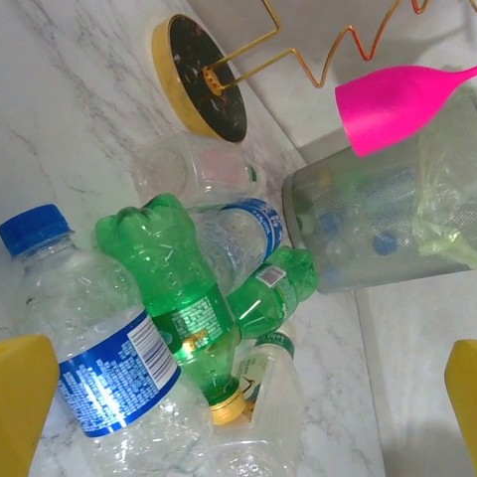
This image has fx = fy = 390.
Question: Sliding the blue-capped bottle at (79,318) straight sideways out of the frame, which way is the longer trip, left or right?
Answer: Right.

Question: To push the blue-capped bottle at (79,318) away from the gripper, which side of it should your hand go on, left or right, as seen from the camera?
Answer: Right.

